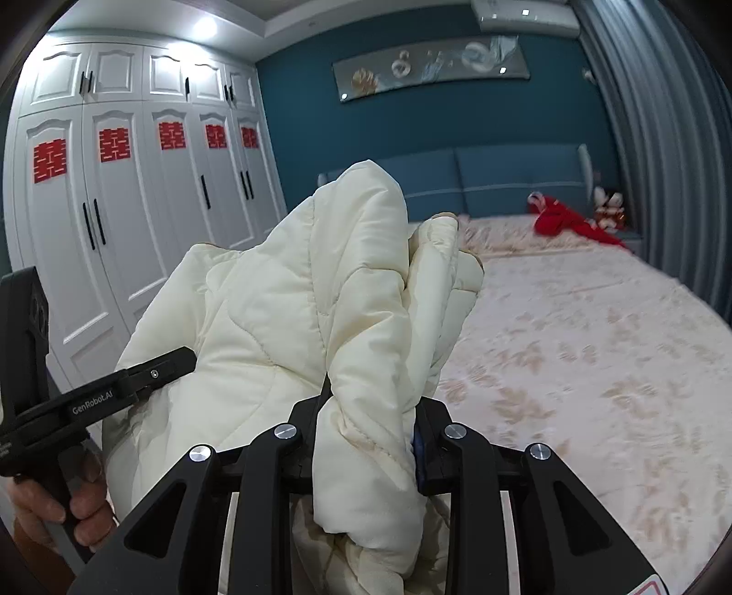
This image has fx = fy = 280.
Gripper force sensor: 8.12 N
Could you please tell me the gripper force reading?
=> The gripper force reading is 8.12 N.
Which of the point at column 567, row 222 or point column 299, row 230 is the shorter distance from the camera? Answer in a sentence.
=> The nearer one is point column 299, row 230.
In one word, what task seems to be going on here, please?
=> Folding
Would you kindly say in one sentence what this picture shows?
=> The picture shows a cream padded fabric item held up by black grippers beside a bed in a bedroom.
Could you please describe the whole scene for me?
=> A black gripper holds a cream-coloured padded fabric item in a bedroom, with a hand holding another black device at the left. Behind it are a bed with a pale floral cover and a blue headboard, and white wardrobes decorated with red paper characters. The back wall is teal with a long decorative panel, and grey curtains hang on the right.
